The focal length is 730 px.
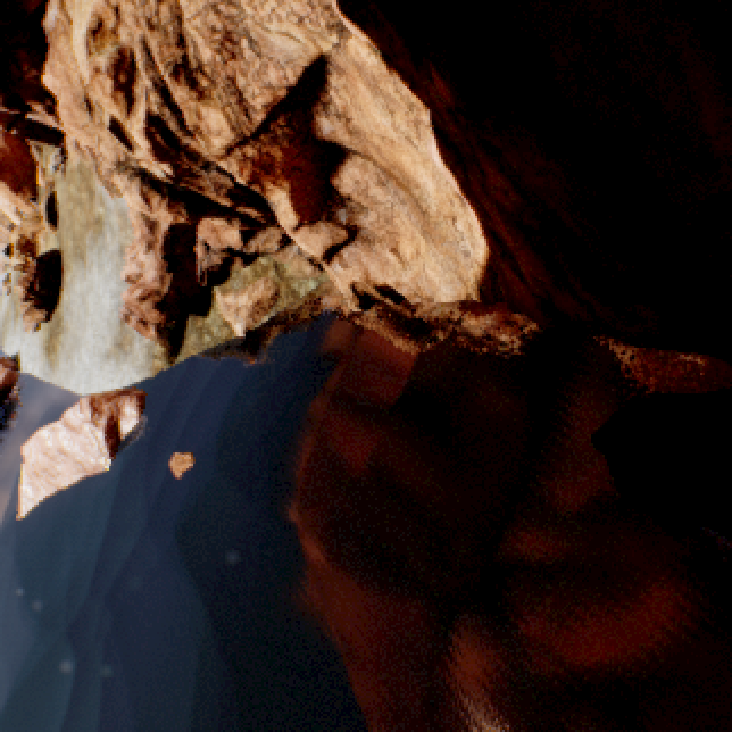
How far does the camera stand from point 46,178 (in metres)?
17.4

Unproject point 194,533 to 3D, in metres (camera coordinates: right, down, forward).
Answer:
(-2.07, 1.97, 9.32)

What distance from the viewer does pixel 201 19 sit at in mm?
6374

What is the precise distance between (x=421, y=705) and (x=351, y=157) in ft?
15.8

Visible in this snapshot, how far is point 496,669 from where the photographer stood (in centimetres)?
541

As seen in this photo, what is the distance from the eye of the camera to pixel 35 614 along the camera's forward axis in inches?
469

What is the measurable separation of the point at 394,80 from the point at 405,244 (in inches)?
76.6

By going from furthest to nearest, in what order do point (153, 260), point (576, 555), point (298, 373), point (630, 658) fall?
point (153, 260) → point (298, 373) → point (576, 555) → point (630, 658)

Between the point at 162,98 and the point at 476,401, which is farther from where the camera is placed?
the point at 162,98

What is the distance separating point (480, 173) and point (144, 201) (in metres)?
4.31

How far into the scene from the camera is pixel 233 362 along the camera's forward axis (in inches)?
412

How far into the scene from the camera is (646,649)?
4.67 metres

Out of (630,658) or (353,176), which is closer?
(630,658)

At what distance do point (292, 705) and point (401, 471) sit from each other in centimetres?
220

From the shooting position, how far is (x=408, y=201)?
23.0 feet

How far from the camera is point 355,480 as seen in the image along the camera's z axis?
738 centimetres

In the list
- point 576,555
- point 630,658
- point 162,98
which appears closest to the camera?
point 630,658

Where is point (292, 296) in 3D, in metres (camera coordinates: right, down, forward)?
(-0.98, -0.98, 9.81)

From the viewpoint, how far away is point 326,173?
23.9 ft

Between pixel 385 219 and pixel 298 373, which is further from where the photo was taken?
pixel 298 373

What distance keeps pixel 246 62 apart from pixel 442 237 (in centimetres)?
245

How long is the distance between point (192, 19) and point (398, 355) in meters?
3.83

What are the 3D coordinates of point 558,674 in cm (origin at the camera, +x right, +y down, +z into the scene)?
(128, 199, 505)
